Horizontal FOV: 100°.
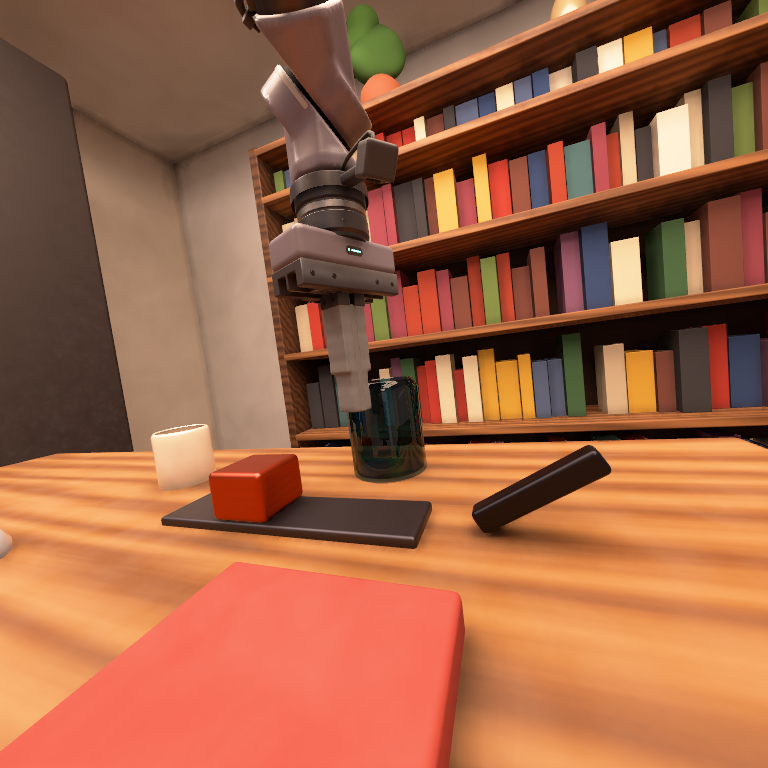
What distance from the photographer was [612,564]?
0.185m

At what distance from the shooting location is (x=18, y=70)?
48.10 inches

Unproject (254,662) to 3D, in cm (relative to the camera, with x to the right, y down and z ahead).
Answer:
(-5.1, 10.9, 12.5)

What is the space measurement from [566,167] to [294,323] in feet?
4.772

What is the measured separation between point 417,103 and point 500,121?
413mm

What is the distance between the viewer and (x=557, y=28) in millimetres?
1161

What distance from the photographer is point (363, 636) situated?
5.15 inches

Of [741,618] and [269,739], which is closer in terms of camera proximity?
[269,739]

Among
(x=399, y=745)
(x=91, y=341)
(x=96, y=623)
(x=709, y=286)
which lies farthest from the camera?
(x=91, y=341)

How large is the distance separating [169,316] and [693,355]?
314.2cm

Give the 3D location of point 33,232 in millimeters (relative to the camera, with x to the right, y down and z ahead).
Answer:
(-1344, -581, 1220)

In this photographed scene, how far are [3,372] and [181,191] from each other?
7.211 ft

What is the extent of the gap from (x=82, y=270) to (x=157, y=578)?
1710 mm

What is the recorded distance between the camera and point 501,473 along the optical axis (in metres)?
0.338

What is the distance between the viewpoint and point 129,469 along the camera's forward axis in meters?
0.557

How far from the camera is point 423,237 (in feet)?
4.584

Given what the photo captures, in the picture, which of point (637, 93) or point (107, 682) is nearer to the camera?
point (107, 682)

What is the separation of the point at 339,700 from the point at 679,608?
0.161 metres

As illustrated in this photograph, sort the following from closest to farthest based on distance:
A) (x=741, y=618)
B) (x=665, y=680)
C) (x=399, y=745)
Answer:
(x=399, y=745), (x=665, y=680), (x=741, y=618)

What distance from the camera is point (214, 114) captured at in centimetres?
219.1

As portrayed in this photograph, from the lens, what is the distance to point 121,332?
2.154 m

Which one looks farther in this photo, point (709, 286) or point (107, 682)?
point (709, 286)

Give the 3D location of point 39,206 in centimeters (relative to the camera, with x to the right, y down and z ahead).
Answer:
(-134.6, -69.4, 124.3)
